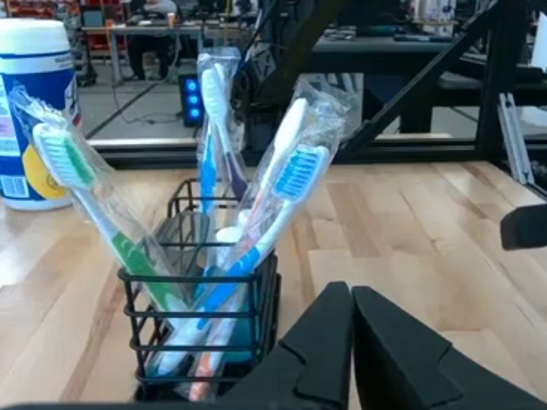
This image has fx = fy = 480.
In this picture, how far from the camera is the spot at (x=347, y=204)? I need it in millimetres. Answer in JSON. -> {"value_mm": 626}
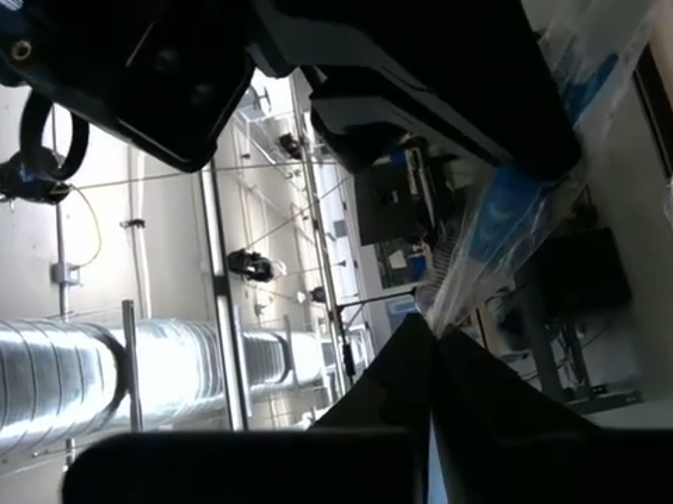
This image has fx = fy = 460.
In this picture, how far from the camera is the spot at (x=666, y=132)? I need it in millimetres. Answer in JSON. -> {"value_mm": 484}
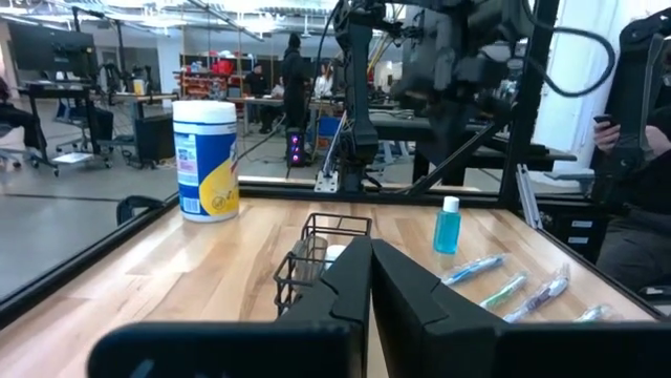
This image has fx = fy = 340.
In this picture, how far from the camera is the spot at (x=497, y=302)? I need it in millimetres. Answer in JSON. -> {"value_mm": 440}
